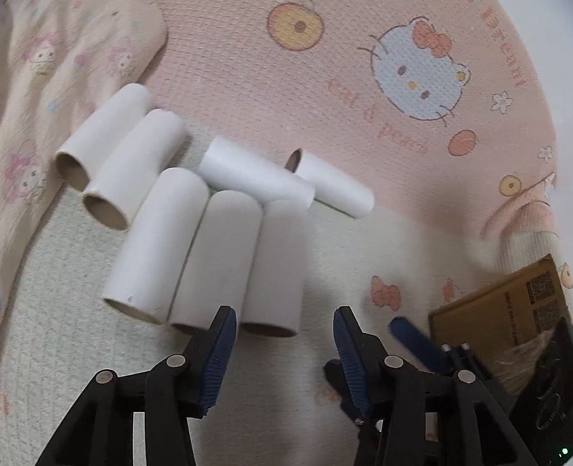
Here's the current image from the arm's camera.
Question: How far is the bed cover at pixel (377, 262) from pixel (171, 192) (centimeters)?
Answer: About 22.8cm.

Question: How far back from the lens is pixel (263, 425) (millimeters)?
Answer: Approximately 136mm.

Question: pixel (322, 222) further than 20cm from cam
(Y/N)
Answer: Y.

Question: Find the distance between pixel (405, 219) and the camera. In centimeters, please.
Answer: It's about 36.1cm away.

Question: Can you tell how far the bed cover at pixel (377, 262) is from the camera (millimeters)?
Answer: Depth: 278mm.

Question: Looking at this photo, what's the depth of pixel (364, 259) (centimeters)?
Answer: 26.8cm from the camera.

